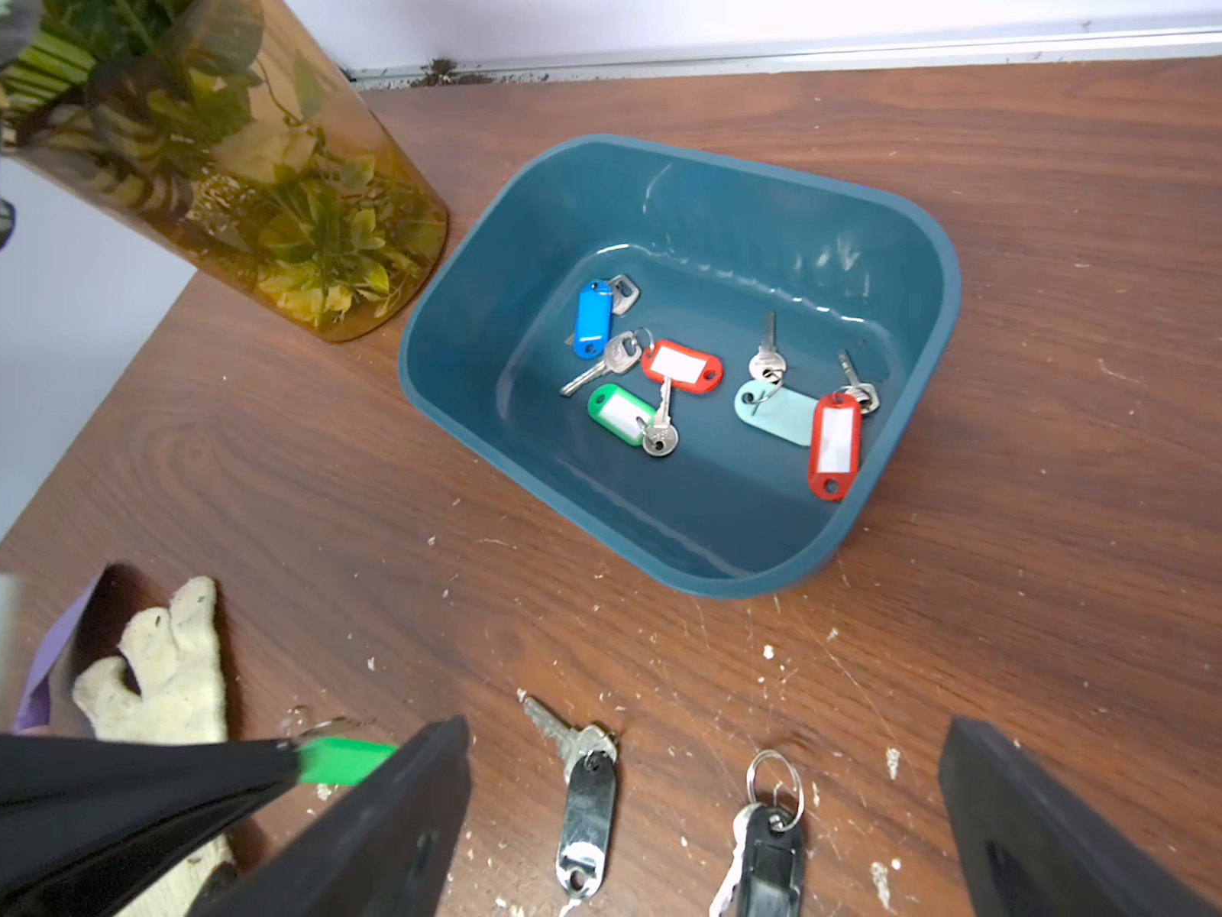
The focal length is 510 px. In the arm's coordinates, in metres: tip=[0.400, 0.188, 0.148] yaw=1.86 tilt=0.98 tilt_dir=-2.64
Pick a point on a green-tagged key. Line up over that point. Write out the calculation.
Green-tagged key: pixel (618, 409)
Going straight down, the gripper lands at: (782, 751)
Gap right in the image ≈ -0.075 m
Gap up in the image ≈ 0.157 m
Image right, in the arm's axes = (cos(yaw), sin(yaw)) = (cos(1.86), sin(1.86)) = (-0.285, 0.958)
Image up, in the arm's axes = (-sin(yaw), cos(yaw)) = (-0.958, -0.285)
Move = gap right × image right + gap up × image up = -0.075 × (-0.285, 0.958) + 0.157 × (-0.958, -0.285) = (-0.129, -0.117) m
Target = tip + move = (0.400, 0.188) + (-0.129, -0.117) = (0.271, 0.071) m
Distance to move = √((-0.129)² + (-0.117)²) = 0.174 m
Lined up already (within 0.02 m)? 0.174 ≥ 0.02, so no
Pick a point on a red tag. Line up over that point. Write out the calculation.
Red tag: pixel (837, 412)
Going straight down, the gripper lands at: (782, 751)
Gap right in the image ≈ 0.039 m
Gap up in the image ≈ 0.132 m
Image right, in the arm's axes = (cos(yaw), sin(yaw)) = (cos(1.86), sin(1.86)) = (-0.285, 0.958)
Image up, in the arm's axes = (-sin(yaw), cos(yaw)) = (-0.958, -0.285)
Move = gap right × image right + gap up × image up = 0.039 × (-0.285, 0.958) + 0.132 × (-0.958, -0.285) = (-0.138, 0.000) m
Target = tip + move = (0.400, 0.188) + (-0.138, 0.000) = (0.262, 0.188) m
Distance to move = √((-0.138)² + 0.000²) = 0.138 m
Lined up already (within 0.02 m)? 0.138 ≥ 0.02, so no
